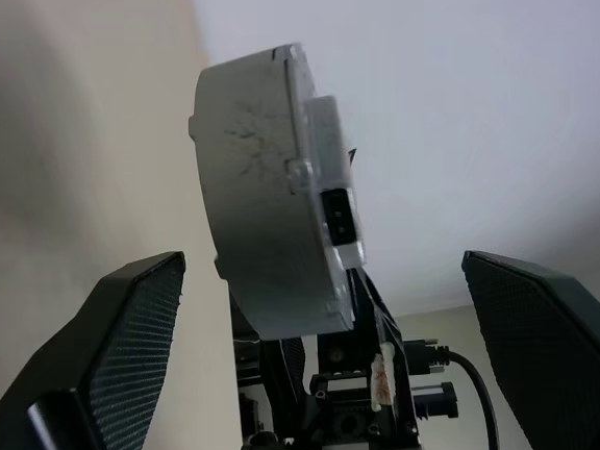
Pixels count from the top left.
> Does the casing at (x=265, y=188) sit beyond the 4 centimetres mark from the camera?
yes
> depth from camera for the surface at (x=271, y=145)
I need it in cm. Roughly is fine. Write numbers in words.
eight centimetres
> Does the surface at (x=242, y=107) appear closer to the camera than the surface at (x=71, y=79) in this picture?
yes
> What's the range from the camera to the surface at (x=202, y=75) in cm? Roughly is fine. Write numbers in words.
nine centimetres
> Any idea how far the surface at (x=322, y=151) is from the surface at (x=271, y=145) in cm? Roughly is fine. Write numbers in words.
one centimetre
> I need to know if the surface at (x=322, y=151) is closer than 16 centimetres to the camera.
yes
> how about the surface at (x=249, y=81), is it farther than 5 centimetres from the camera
yes
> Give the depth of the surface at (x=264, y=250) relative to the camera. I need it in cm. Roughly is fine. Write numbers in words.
nine centimetres
